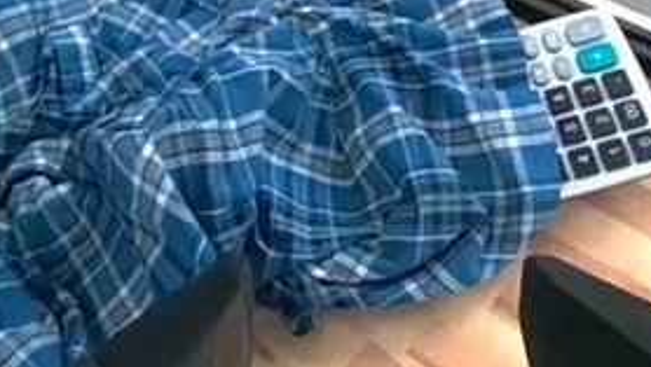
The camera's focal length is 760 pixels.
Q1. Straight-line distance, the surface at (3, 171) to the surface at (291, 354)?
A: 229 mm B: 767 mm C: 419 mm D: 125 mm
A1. A

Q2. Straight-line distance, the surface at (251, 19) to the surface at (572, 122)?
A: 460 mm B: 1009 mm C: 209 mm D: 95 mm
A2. C

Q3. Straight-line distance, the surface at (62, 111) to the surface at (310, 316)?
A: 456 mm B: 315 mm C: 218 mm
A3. C

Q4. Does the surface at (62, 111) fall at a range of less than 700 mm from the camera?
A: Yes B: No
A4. A

